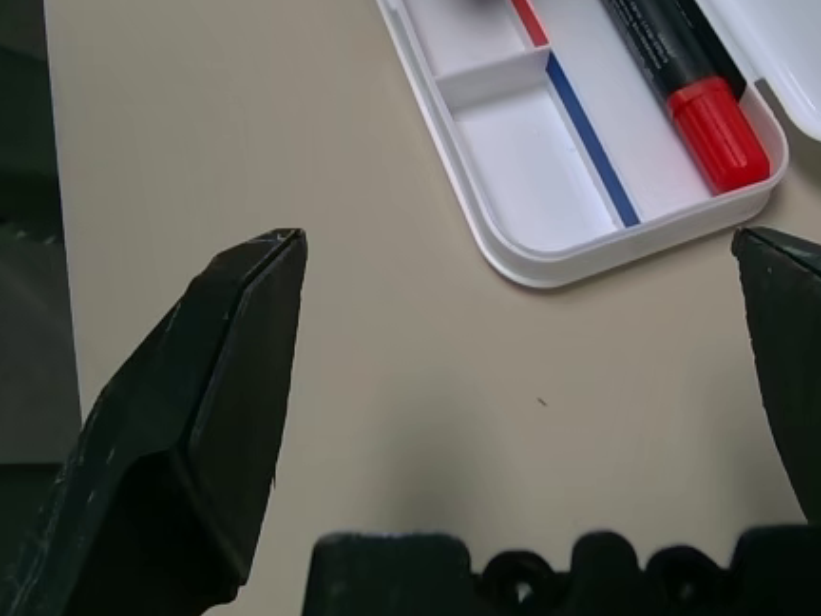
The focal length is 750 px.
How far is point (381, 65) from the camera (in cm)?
22.2
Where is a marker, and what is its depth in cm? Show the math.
Position in the image: (715, 132)
Opposite edges: (628, 45), (680, 14)
Apparent size = sqrt((680 - 628)^2 + (45 - 14)^2) = 61 px
True size ≈ 1.6 cm
Depth = focal length * true size / apparent size = 750 * 1.6 / 61 = 19.7 cm
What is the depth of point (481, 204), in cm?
18.6
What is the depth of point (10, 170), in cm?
38.6
